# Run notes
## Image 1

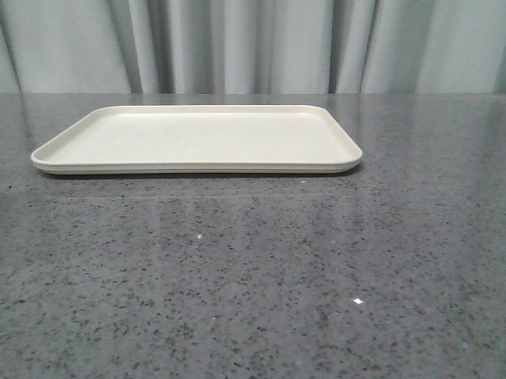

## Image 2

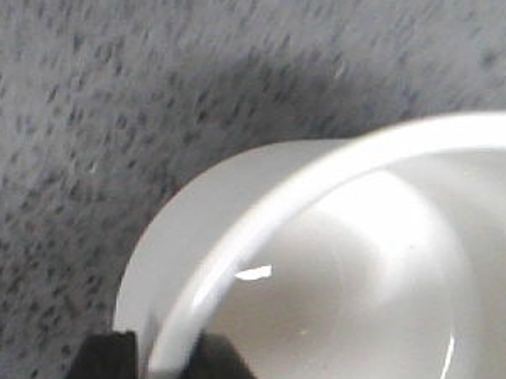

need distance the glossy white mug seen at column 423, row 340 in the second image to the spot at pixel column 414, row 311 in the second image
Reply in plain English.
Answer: ~0.7 centimetres
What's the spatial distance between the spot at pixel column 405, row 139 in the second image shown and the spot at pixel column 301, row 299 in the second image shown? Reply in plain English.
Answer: The distance is about 9.0 centimetres.
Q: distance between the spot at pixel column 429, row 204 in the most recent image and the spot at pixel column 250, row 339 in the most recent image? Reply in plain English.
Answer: Roughly 5.0 centimetres.
